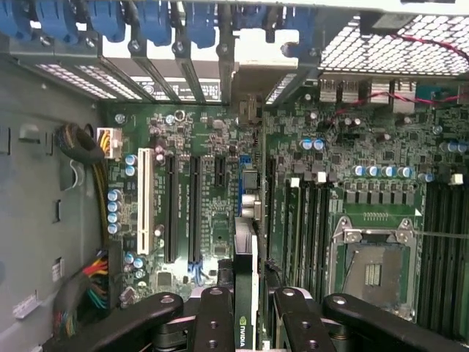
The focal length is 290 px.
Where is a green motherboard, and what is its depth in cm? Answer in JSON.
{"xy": [366, 184], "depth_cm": 24.8}
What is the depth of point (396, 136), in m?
0.25
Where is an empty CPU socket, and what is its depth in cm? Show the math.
Position in the image: (374, 272)
Edges: (329, 262), (415, 268)
Size in pixels = sqrt((415 - 329)^2 + (268 - 262)^2) = 86 px
Physical size: about 7.7 cm
Depth = focal length * physical size / size in pixels = 290 * 7.7 / 86 = 26.0 cm
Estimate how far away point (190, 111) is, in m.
0.24
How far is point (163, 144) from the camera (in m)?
0.24
